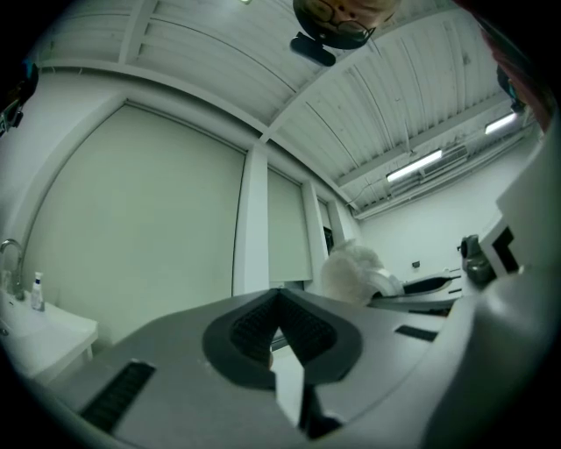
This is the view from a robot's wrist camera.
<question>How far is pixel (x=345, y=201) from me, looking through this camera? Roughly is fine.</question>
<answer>~126 in</answer>
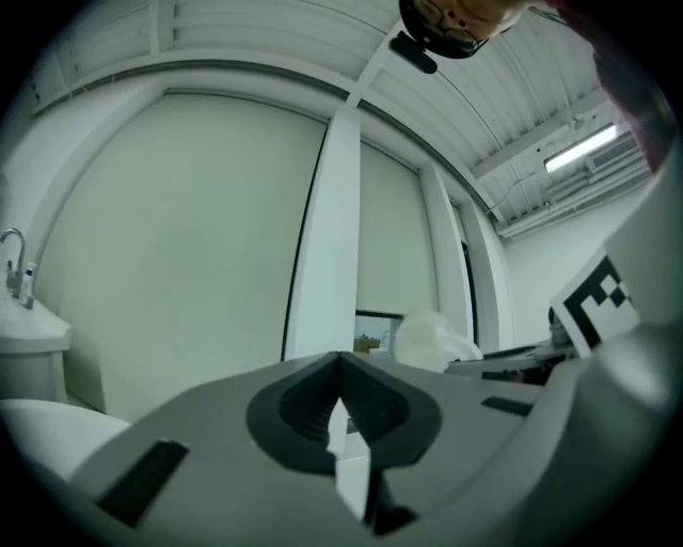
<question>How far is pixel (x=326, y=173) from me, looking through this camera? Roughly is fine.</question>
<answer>~25 in</answer>
